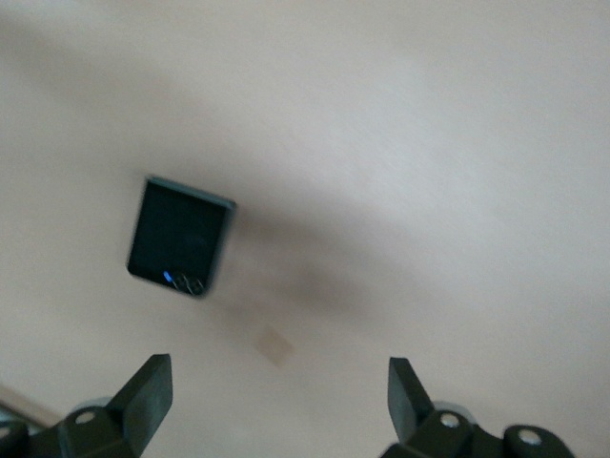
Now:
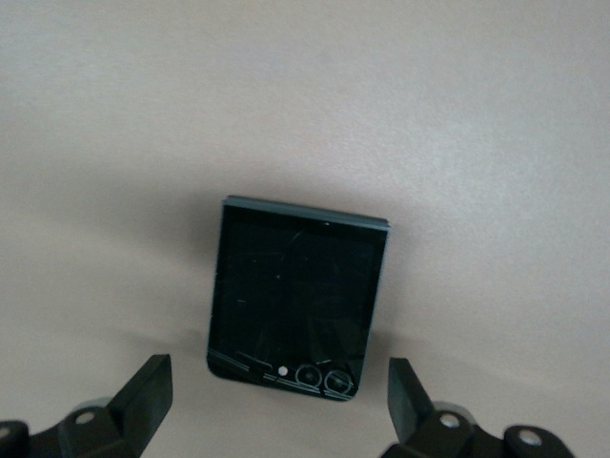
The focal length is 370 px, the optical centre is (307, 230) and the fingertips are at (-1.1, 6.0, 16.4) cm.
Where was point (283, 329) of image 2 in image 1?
[170, 252]
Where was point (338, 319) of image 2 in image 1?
[199, 251]
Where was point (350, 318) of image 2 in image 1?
[204, 251]
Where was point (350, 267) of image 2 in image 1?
[208, 224]
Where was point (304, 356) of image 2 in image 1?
[179, 268]
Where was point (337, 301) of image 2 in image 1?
[200, 242]
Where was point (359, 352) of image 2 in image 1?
[207, 270]
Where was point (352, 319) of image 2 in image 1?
[205, 252]
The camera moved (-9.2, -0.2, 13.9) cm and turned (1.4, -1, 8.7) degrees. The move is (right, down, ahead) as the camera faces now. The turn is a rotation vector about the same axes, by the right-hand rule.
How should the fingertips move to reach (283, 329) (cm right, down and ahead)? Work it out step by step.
Same point in image 1: (170, 252)
Lens distortion: small
With the camera's turn undone = (170, 252) rotated by (-1.4, 1, -8.7) degrees = (183, 281)
Parallax in x = 183 - 283 = -100 px
Pixels from centre = 183 - 307 = -124 px
Depth = (focal length × move right - pixels from centre × move ahead) / parallax = (370 × (-9.2) - (-124) × 13.9) / (-100) = (-3404 - (-1723.6)) / (-100) = -1680.4 / (-100) = 16.8 cm
Right of the camera = (x - centre x) × depth / focal length = (283 - 307) × 16.8 / 370 = -1.1 cm
Down from the camera = (y - centre y) × depth / focal length = (329 - 230) × 16.8 / 370 = 4.5 cm
From the fingertips = (right, down, depth) - fingertips = (-1.1, 4.5, 16.8) - (-1.1, 6.0, 16.4) = (0.0, -1.5, 0.4) cm
Between the fingers? maybe
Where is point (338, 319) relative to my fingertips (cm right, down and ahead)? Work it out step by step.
Same point in image 1: (199, 251)
Lens distortion: small
With the camera's turn undone = (199, 251) rotated by (-1.4, 1, -8.7) degrees = (211, 276)
Parallax in x = 211 - 338 = -127 px
Pixels from centre = 211 - 307 = -96 px
Depth = (focal length × move right - pixels from centre × move ahead) / parallax = (370 × (-9.2) - (-96) × 13.9) / (-127) = (-3404 - (-1334.4)) / (-127) = -2069.6 / (-127) = 16.3 cm
Right of the camera = (x - centre x) × depth / focal length = (338 - 307) × 16.3 / 370 = 1.4 cm
Down from the camera = (y - centre y) × depth / focal length = (319 - 230) × 16.3 / 370 = 3.9 cm
From the fingertips = (right, down, depth) - fingertips = (1.4, 3.9, 16.3) - (-1.1, 6.0, 16.4) = (2.5, -2.1, -0.1) cm
Between the fingers? no
